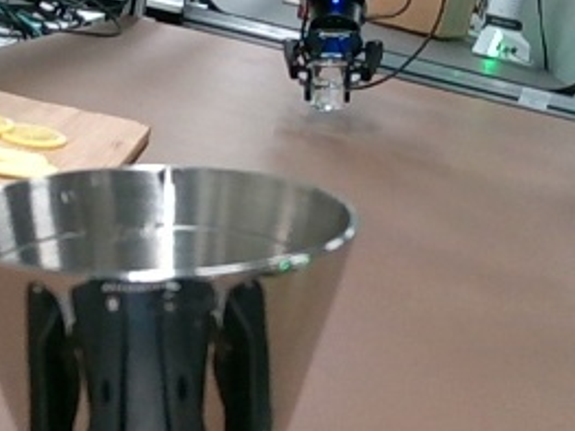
What distance separates the spot at pixel (145, 215) from the camera? (in centimetres) Leave out the unit.

11.5

What's the as-the-crow-flies distance from the spot at pixel (298, 366) to the spot at pixel (385, 265)? (in centimetres) Leave out the unit.

58.8

Guess how far the spot at pixel (134, 114) is from the lens. (in centimetres) Leave out the unit.

96.1

Between the spot at pixel (385, 265) and the spot at pixel (160, 75), which is further from where the shot was taken?

spot at pixel (160, 75)

Which one is less deep in the scene, the spot at pixel (298, 366) or the spot at pixel (390, 368)?

spot at pixel (298, 366)

